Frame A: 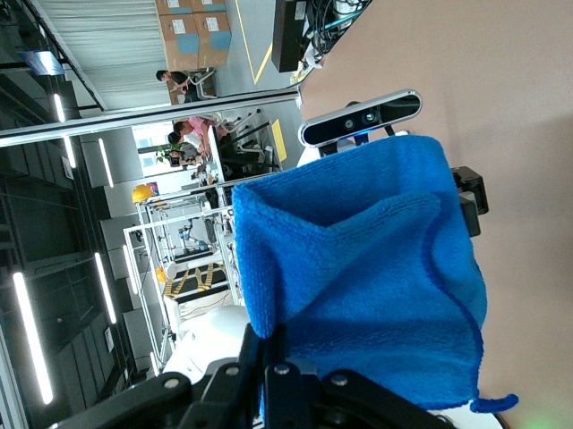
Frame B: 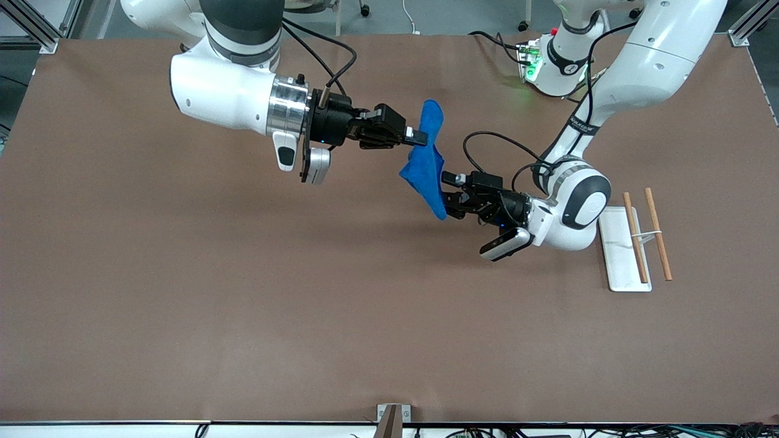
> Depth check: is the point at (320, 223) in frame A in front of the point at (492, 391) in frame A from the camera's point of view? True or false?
True.
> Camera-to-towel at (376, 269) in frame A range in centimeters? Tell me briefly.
15.0 cm or so.
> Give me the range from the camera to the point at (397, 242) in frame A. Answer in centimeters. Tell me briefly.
About 14.9 cm.
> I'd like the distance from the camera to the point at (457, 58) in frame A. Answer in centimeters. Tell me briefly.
Around 62.3 cm.
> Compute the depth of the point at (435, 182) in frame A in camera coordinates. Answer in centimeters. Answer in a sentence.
It's 15.2 cm away.
